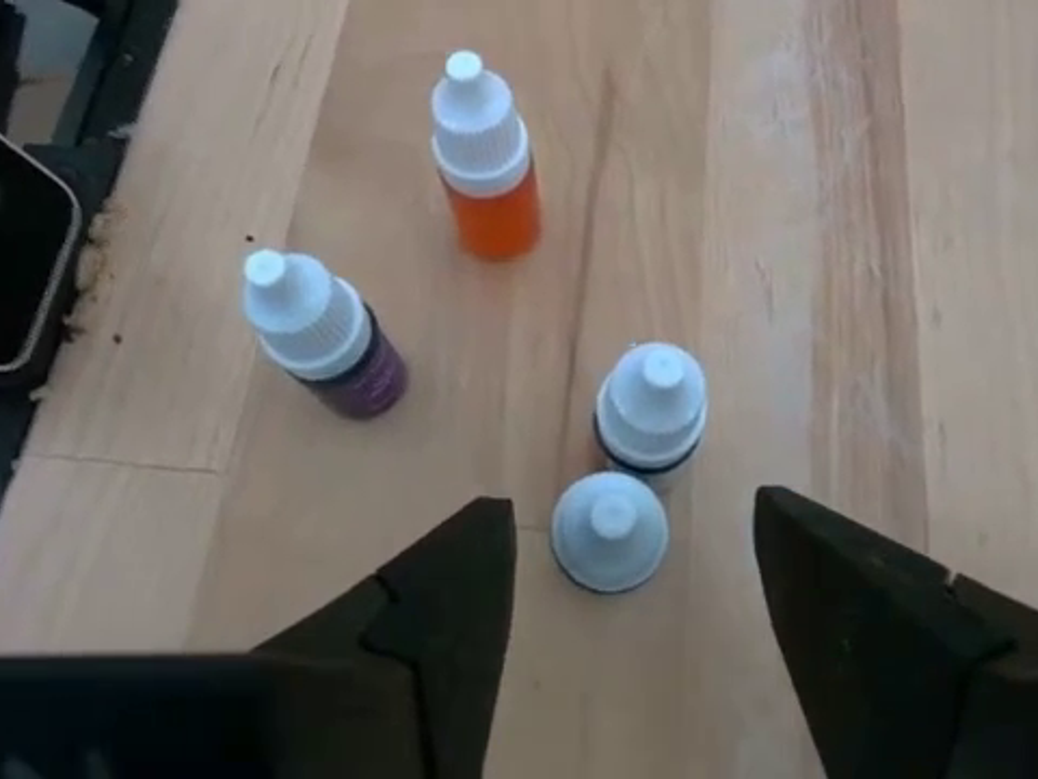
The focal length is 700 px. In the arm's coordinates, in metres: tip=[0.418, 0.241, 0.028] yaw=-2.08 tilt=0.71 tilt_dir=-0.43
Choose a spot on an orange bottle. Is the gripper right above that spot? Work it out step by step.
Orange bottle: pixel (483, 150)
Where the gripper would land: (637, 512)
Error right in the picture ~ -0.026 m
Error up in the picture ~ 0.062 m
Picture right, in the arm's axes = (cos(yaw), sin(yaw)) = (cos(-2.08), sin(-2.08)) = (-0.487, -0.873)
Picture up, in the arm's axes = (-sin(yaw), cos(yaw)) = (0.873, -0.487)
Move = error right * picture right + error up * picture up = -0.026 * (-0.487, -0.873) + 0.062 * (0.873, -0.487) = (0.067, -0.007) m
New position = tip + move = (0.418, 0.241) + (0.067, -0.007) = (0.485, 0.234) m
Distance to move = sqrt(0.067**2 + (-0.007)**2) = 0.067 m
Lined up (within 0.02 m)? 0.067 >= 0.02, so no
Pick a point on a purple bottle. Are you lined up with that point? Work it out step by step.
Purple bottle: pixel (310, 314)
Where the gripper would land: (637, 512)
Error right in the picture ~ -0.051 m
Error up in the picture ~ 0.029 m
Picture right, in the arm's axes = (cos(yaw), sin(yaw)) = (cos(-2.08), sin(-2.08)) = (-0.487, -0.873)
Picture up, in the arm's axes = (-sin(yaw), cos(yaw)) = (0.873, -0.487)
Move = error right * picture right + error up * picture up = -0.051 * (-0.487, -0.873) + 0.029 * (0.873, -0.487) = (0.050, 0.030) m
New position = tip + move = (0.418, 0.241) + (0.050, 0.030) = (0.468, 0.271) m
Distance to move = sqrt(0.050**2 + 0.030**2) = 0.058 m
Lined up (within 0.02 m)? 0.058 >= 0.02, so no
